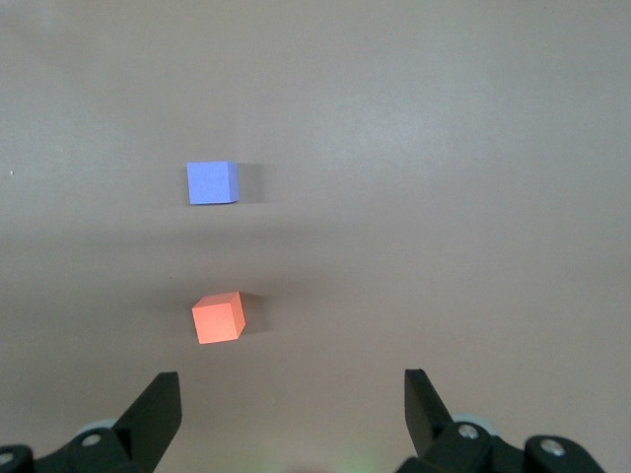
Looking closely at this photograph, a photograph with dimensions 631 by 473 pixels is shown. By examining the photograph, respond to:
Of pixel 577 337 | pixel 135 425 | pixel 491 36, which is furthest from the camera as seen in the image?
pixel 577 337

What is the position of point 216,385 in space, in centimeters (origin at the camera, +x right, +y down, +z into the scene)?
(-18.1, 26.4, 67.8)

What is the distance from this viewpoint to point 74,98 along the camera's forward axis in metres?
0.60

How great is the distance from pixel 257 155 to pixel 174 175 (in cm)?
14.1

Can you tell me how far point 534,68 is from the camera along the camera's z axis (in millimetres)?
577

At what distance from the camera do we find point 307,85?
1.932ft

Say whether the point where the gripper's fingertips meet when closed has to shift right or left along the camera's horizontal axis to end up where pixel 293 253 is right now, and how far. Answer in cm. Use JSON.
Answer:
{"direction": "left", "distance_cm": 3.0}

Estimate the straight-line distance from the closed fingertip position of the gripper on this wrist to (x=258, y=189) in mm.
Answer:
482

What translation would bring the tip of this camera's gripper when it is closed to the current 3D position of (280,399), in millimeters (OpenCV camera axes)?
(-56, 229, 516)

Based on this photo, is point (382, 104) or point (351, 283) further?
point (351, 283)

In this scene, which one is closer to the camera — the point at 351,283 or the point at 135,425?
the point at 135,425

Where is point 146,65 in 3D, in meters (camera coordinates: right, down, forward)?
(-0.267, -0.269, 0.589)

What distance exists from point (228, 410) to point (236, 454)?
3.61 inches

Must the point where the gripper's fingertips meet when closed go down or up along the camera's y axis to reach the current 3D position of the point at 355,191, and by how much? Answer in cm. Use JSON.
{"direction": "up", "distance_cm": 13.4}

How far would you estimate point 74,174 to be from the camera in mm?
620

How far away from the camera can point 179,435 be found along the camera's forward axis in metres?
0.70

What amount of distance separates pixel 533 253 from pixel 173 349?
2.085 ft

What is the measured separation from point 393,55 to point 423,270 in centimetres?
34.2

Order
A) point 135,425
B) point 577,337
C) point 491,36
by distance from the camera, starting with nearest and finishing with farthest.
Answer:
point 135,425 → point 491,36 → point 577,337

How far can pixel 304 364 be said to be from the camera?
66.7 cm

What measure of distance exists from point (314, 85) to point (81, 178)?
40.8cm

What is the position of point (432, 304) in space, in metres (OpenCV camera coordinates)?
(0.193, 0.113, 0.644)

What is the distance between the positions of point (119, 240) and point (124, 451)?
605 millimetres

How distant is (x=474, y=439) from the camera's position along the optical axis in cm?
10.0

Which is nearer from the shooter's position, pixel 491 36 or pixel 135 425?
pixel 135 425

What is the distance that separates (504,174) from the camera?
0.60 meters

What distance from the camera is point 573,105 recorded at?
1.917ft
